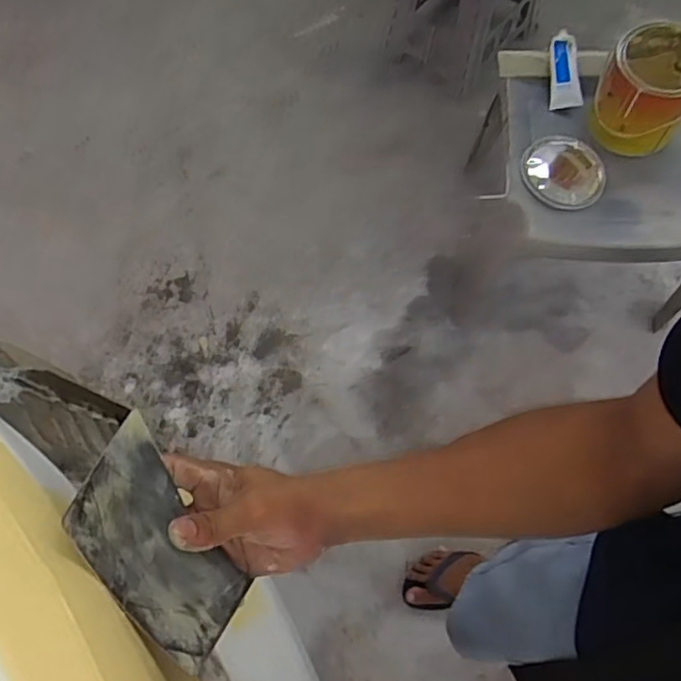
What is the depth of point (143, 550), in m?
0.366
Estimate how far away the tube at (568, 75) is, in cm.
116.5
